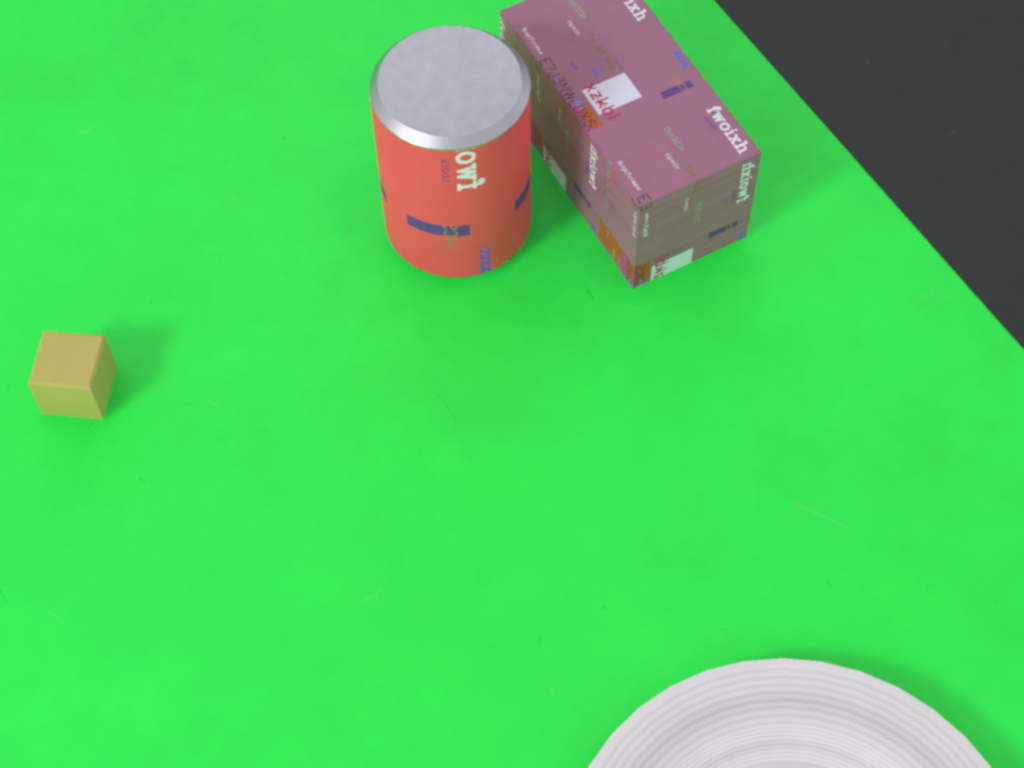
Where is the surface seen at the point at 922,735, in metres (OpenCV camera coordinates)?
(0.173, 0.148, 0.742)

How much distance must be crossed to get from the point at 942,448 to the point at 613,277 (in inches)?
7.11

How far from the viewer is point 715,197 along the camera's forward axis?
0.844m

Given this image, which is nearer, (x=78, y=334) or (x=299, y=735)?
(x=299, y=735)

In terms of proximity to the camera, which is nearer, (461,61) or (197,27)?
(461,61)

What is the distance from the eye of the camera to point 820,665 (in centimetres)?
75.7

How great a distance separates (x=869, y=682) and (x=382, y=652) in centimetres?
21.2

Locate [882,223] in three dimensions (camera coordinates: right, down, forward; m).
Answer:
(0.188, -0.082, 0.895)

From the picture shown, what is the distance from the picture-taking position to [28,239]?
89.5 centimetres

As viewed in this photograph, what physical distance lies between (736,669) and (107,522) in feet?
0.966

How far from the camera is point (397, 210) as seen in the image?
0.847 m

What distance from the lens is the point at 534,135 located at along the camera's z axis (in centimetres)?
91.3

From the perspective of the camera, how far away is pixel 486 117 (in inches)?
31.16

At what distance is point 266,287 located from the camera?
0.878 metres

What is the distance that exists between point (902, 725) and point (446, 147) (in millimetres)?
320

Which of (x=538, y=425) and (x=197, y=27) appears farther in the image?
(x=197, y=27)

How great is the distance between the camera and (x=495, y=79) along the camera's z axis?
803 mm
